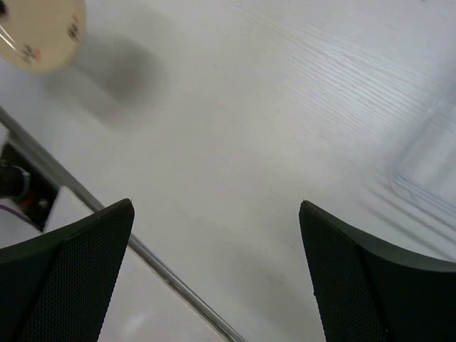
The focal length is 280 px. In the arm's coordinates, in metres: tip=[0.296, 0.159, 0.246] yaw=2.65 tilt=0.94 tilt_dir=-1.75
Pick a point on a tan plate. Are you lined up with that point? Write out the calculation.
Tan plate: at (41, 31)
Spot straight below the gripper: (292, 187)
Gap right in the picture ≈ -0.267 m
Gap up in the picture ≈ 0.183 m
Picture right, in the arm's axes = (cos(yaw), sin(yaw)) = (cos(2.65), sin(2.65)) = (-0.882, 0.472)
Picture up, in the arm's axes = (-sin(yaw), cos(yaw)) = (-0.472, -0.882)
Move = gap right × picture right + gap up × picture up = -0.267 × (-0.882, 0.472) + 0.183 × (-0.472, -0.882) = (0.149, -0.287) m
Goal = tip + move = (0.296, 0.159) + (0.149, -0.287) = (0.445, -0.128) m
Distance to move = √(0.149² + (-0.287)²) = 0.323 m
Lined up (within 0.02 m)? 0.323 ≥ 0.02, so no
